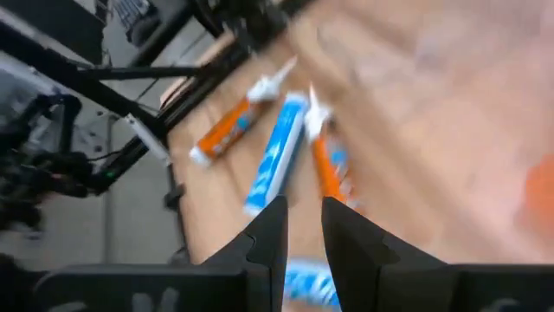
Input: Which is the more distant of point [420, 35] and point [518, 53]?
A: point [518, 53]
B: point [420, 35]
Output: B
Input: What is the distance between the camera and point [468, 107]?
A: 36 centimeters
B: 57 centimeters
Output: A
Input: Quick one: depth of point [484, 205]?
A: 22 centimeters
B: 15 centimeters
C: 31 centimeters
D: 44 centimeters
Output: C
